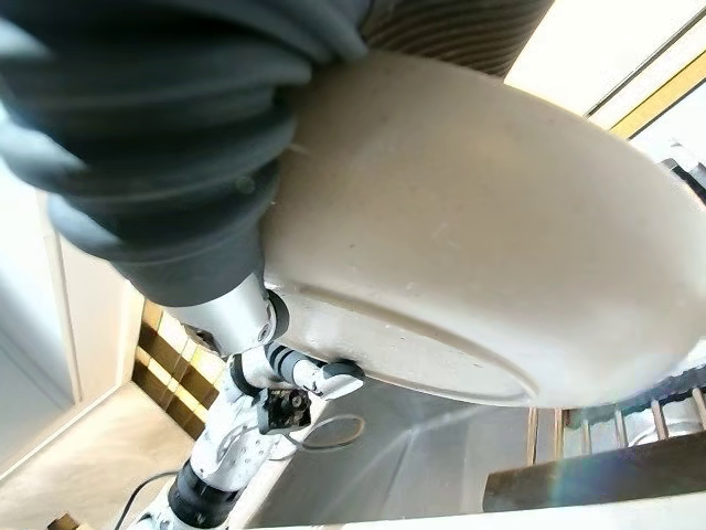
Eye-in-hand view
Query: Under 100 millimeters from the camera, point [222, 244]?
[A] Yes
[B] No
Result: A
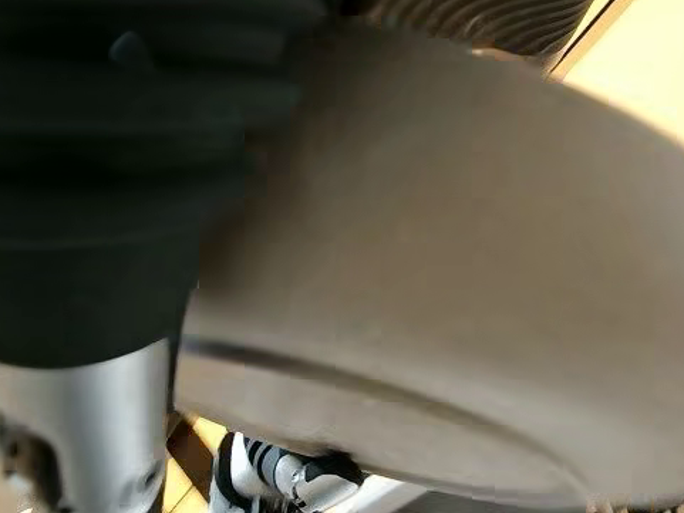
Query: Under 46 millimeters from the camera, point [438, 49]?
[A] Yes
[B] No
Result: B
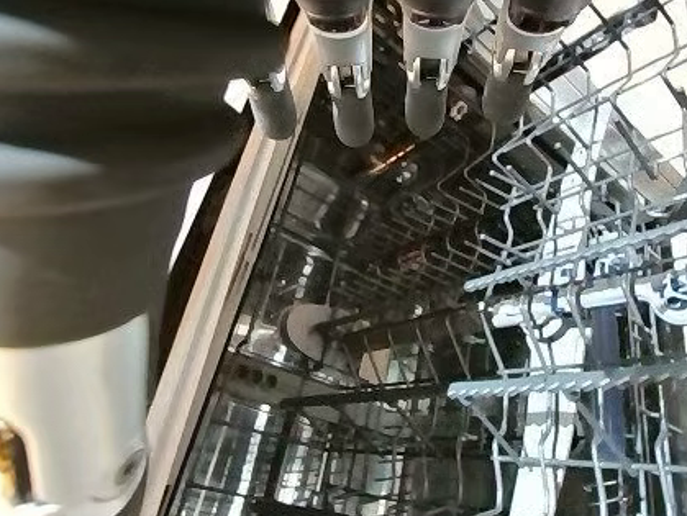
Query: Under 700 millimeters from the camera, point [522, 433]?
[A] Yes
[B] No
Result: A
